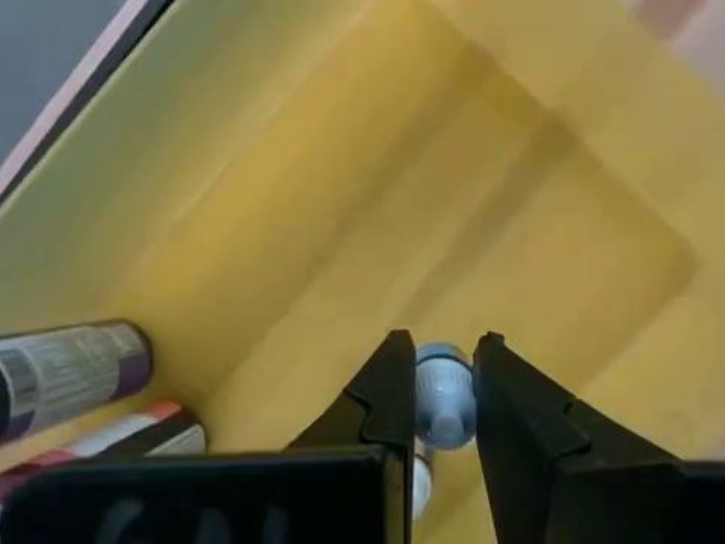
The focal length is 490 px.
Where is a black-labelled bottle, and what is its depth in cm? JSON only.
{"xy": [18, 383], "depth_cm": 14.8}
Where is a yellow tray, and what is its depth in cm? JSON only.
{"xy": [346, 168], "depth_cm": 20.3}
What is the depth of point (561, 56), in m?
0.19
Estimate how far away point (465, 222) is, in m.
0.20
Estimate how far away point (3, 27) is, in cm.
21.7
